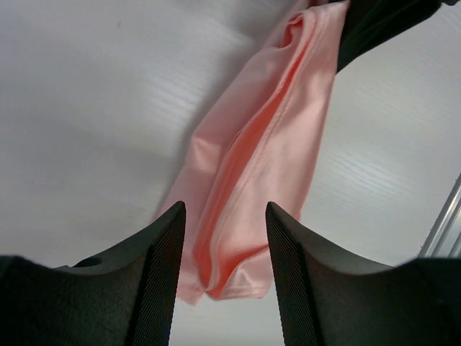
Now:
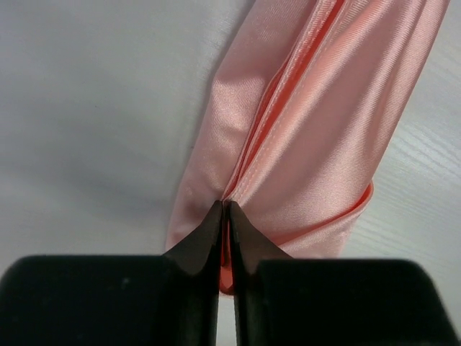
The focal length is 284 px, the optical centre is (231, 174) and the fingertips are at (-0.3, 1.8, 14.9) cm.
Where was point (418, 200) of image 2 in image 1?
[341, 202]
